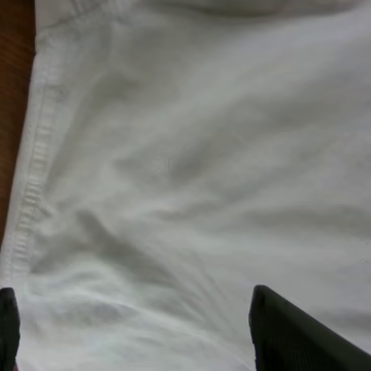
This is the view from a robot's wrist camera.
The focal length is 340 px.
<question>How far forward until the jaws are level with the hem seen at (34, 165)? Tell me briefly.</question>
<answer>The axial distance from the jaws to the hem seen at (34, 165) is 6.5cm.</answer>
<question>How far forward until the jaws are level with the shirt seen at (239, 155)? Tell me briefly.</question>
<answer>The axial distance from the jaws to the shirt seen at (239, 155) is 6.9cm.</answer>
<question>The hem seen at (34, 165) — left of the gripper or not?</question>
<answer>yes</answer>
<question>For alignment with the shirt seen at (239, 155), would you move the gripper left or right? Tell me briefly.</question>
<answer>The shirt seen at (239, 155) is positioned to the gripper's right.</answer>
